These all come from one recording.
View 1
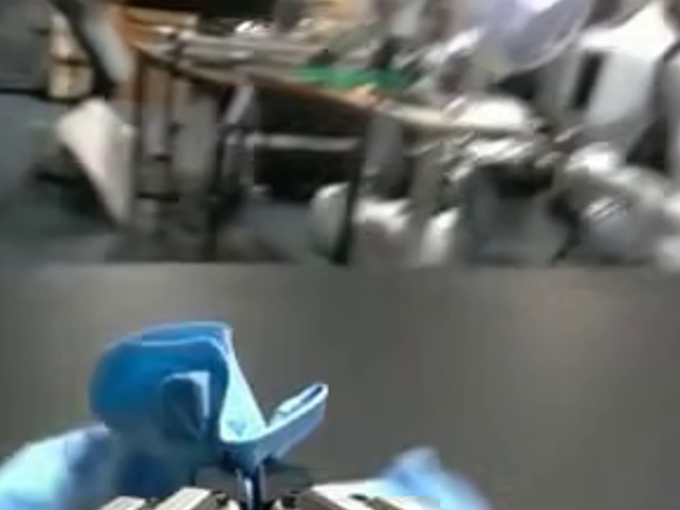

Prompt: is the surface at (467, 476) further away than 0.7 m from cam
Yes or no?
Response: No.

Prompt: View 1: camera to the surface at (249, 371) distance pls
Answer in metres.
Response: 0.49 m.

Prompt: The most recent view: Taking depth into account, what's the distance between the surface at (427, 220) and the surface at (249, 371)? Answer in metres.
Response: 1.46 m.

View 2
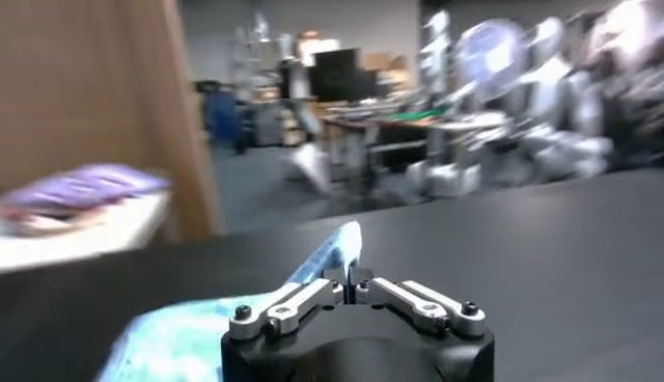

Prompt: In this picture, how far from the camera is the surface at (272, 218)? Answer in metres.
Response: 2.84 m.

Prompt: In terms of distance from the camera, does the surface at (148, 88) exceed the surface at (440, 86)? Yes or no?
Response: No.

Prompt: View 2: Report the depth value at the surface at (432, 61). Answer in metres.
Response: 2.71 m.

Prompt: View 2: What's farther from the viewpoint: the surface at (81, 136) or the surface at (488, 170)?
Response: The surface at (488, 170).

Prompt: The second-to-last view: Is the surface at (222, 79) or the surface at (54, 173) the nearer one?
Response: The surface at (222, 79).

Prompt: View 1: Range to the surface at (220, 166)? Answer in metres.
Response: 2.25 m.

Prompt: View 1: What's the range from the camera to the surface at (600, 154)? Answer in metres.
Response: 1.77 m.

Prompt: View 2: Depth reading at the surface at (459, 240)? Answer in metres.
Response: 0.53 m.

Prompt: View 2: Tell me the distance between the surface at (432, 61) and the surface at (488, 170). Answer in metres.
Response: 1.12 m.

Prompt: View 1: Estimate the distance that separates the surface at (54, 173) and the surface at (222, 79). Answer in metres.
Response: 1.63 m.

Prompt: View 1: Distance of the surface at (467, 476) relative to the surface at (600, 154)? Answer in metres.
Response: 1.47 m.

